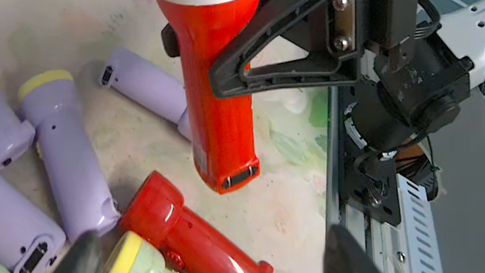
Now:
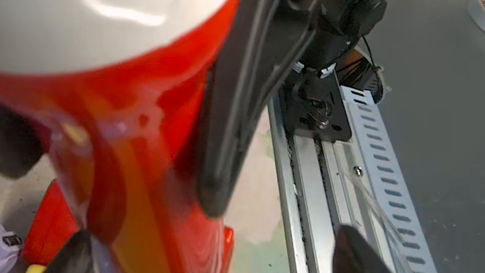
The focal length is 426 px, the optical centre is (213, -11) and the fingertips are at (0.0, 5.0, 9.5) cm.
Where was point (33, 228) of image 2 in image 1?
[132, 205]
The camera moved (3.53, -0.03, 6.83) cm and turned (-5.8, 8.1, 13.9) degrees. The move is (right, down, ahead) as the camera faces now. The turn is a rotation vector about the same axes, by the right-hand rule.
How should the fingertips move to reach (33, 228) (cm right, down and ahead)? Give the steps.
Same point in image 1: (132, 205)
Lens distortion: small
Corrected for the turn = (132, 205) rotated by (5.8, -8.1, -13.9) degrees = (123, 178)
Parallax in x = 123 - 33 = 90 px
Pixels from centre = 123 - 213 = -90 px
Depth = (focal length * move right - pixels from centre * move ahead) / parallax = (426 * 3.53 - (-90) * 6.83) / 90 = (1503.78 - (-614.7)) / 90 = 2118.48 / 90 = 23.5 cm
Right of the camera: about -9.9 cm
Down from the camera: about 12.2 cm
From the fingertips = (right, down, depth) - fingertips = (-9.9, 12.2, 23.5) - (0.0, 5.0, 9.5) = (-9.9, 7.2, 14.0) cm
Is that point where the fingertips would close? no
